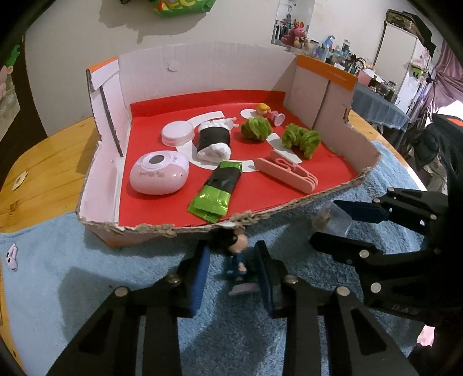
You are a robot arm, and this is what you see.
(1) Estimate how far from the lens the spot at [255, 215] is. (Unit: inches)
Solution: It's 3.8 inches away.
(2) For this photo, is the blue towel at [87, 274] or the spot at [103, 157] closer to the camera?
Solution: Closer: the blue towel at [87, 274]
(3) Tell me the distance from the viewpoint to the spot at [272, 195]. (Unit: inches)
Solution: 6.0 inches.
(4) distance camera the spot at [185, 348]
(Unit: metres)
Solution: I'd say 0.082 metres.
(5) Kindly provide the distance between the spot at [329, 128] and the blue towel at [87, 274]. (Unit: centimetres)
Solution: 32.0 centimetres or so.
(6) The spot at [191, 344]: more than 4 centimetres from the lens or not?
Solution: Yep
